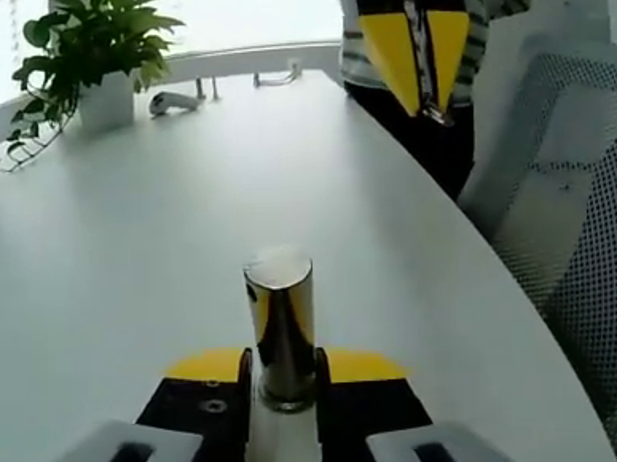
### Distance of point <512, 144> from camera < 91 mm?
No

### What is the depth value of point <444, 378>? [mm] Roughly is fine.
127 mm

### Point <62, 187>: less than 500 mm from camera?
Yes

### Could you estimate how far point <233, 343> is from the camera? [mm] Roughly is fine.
150 mm

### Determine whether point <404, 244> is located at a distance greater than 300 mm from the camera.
No

